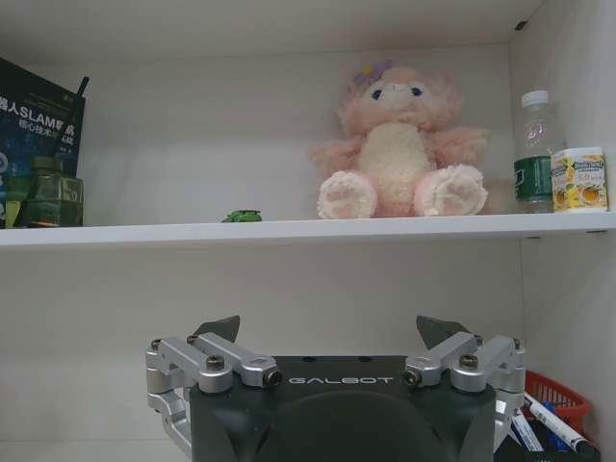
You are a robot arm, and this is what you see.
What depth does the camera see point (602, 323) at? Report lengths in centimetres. 45.2 cm from the camera.
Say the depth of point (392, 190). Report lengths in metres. About 0.504 m.
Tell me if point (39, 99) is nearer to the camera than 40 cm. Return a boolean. false
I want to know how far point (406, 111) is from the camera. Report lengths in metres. The camera is 0.540 m from point (406, 111).
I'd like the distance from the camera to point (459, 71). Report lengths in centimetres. That's 65.7 cm.
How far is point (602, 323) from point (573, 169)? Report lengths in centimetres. Approximately 18.9 cm.
